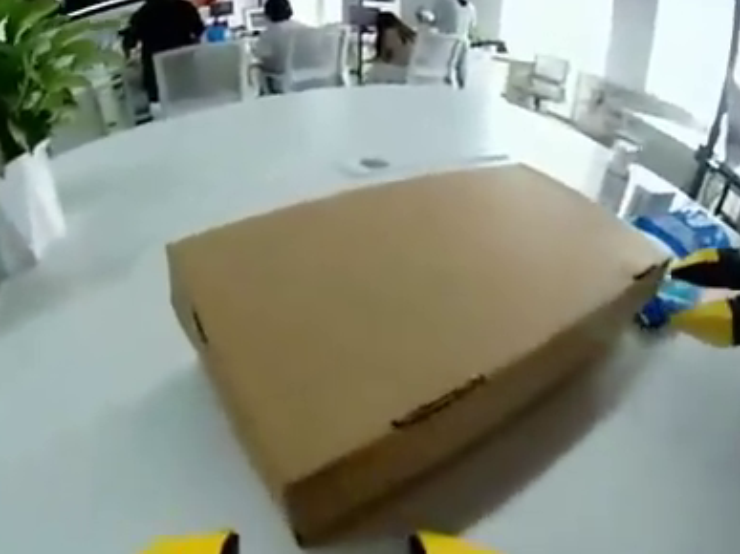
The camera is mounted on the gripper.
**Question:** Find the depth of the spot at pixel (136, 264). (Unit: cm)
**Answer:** 34.6

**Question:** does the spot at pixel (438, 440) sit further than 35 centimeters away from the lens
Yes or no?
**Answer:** No.

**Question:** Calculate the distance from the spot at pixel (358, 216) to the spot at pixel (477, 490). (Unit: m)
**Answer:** 0.168

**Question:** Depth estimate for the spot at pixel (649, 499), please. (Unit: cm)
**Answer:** 18.4

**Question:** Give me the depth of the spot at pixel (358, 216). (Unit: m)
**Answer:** 0.232

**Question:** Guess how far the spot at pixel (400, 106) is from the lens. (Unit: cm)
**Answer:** 87.9

